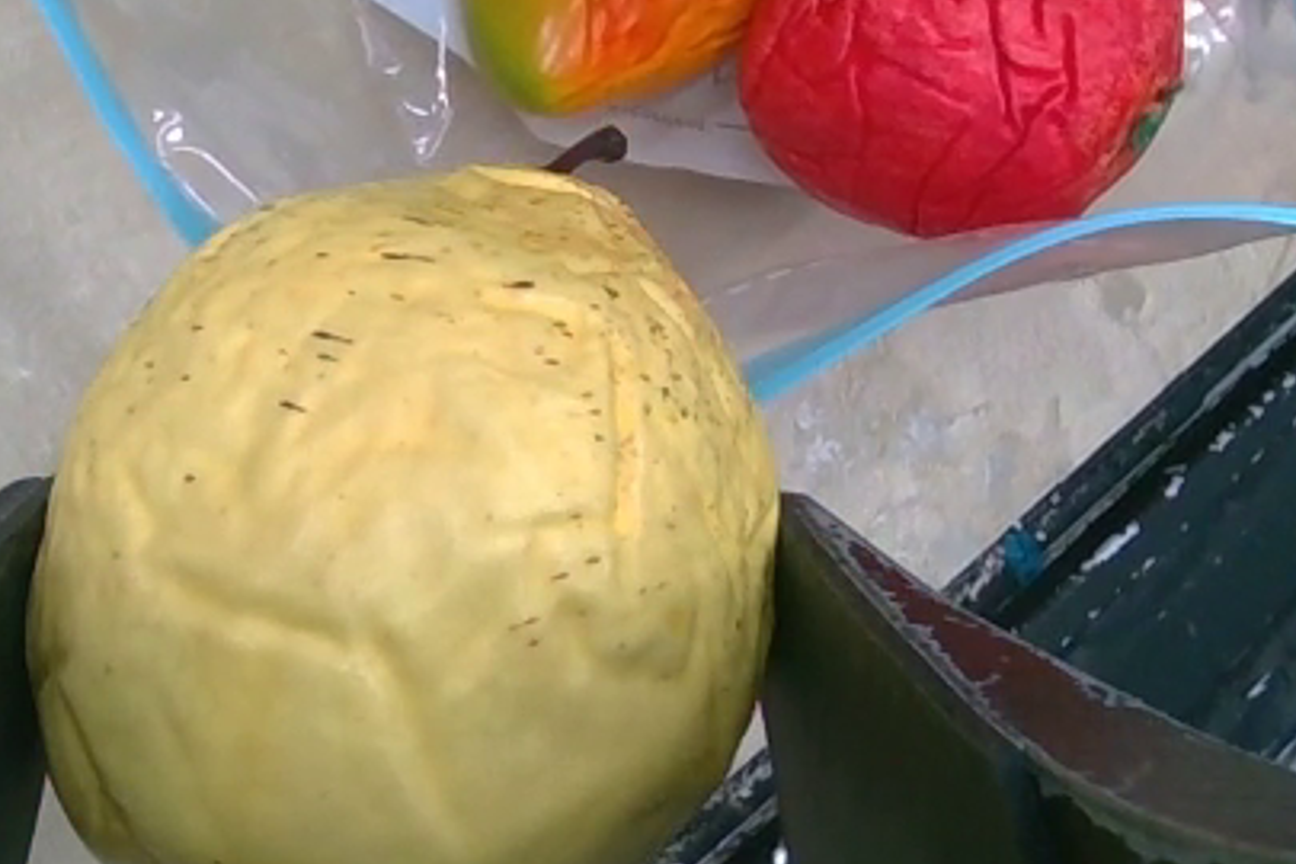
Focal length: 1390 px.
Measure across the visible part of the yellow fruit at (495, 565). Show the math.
Real size ≈ 6.4 cm
Edges: (54, 497), (765, 608)
Size in the image = √((765 - 54)² + (608 - 497)²) = 720 px
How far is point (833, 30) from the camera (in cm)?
22.2
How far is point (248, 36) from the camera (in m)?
0.254
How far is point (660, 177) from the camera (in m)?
0.271
